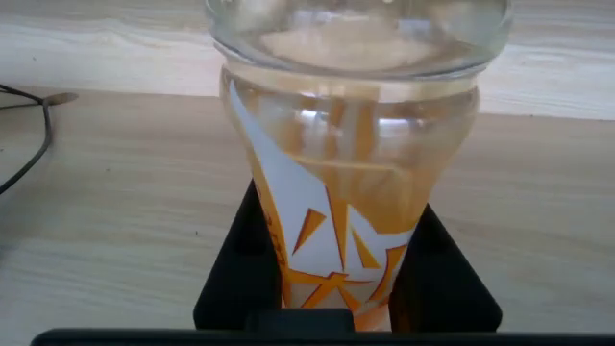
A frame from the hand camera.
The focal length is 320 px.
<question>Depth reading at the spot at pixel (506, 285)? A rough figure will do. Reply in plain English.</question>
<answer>About 0.20 m.</answer>
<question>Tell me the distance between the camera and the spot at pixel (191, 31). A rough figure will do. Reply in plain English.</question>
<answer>Approximately 0.40 m.</answer>
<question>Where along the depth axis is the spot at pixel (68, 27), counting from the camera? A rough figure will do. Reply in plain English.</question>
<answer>About 0.43 m from the camera.</answer>
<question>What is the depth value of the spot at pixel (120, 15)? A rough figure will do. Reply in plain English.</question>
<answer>0.41 m, roughly.</answer>
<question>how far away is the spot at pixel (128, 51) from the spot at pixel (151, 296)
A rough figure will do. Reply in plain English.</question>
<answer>That's roughly 0.37 m.</answer>
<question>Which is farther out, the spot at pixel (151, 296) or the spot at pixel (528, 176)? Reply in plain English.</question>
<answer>It's the spot at pixel (528, 176).</answer>
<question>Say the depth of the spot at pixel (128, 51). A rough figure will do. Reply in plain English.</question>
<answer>0.43 m.</answer>
